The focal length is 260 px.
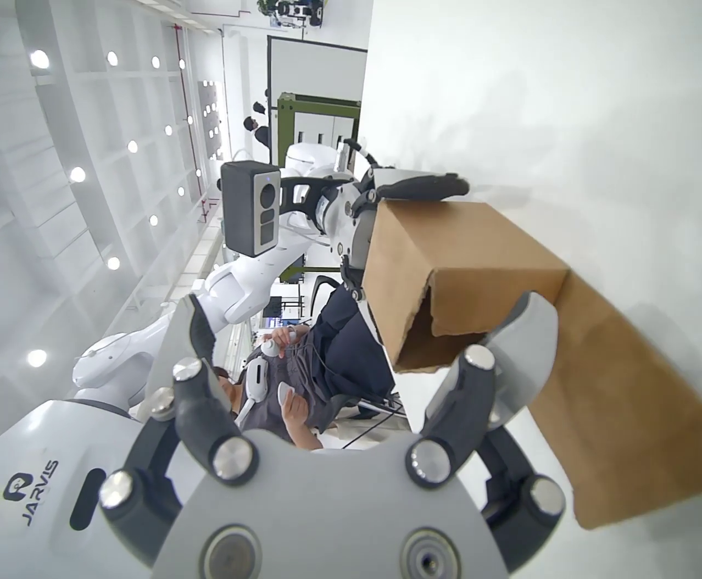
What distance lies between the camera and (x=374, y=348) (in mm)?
731

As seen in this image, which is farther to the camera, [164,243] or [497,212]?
[164,243]

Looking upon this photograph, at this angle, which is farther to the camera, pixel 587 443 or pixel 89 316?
pixel 89 316

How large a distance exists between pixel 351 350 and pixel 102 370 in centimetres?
55.5

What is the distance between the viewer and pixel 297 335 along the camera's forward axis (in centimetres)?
97.7

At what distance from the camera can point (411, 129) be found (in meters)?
0.282

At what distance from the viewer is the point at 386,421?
0.955 metres

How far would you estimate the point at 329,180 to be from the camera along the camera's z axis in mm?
263

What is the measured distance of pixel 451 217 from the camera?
157 millimetres

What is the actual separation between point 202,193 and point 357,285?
7564 mm

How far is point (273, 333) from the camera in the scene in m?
0.923

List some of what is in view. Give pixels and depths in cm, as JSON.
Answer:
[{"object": "green-framed cabinet", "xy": [317, 116], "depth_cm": 77.2}]

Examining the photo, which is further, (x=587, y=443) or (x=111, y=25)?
(x=111, y=25)

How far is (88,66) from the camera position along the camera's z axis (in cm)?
319.5

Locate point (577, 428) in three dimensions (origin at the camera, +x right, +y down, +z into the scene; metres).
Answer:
(0.114, 0.070, 0.127)

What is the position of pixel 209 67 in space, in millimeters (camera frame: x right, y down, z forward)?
(-3106, -4849, 5042)

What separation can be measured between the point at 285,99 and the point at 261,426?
106.7 cm

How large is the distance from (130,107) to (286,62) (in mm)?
5105
